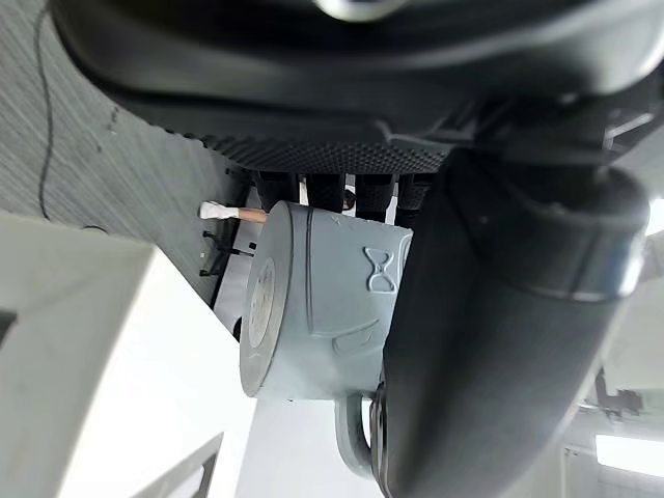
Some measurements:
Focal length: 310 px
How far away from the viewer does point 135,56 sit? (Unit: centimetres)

4.2 centimetres.

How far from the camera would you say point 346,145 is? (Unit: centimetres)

7.1 centimetres.

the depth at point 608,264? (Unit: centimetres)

4.1 centimetres.

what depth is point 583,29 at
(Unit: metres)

0.037 metres.

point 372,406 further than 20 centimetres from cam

No.

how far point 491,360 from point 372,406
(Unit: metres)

0.049 metres.

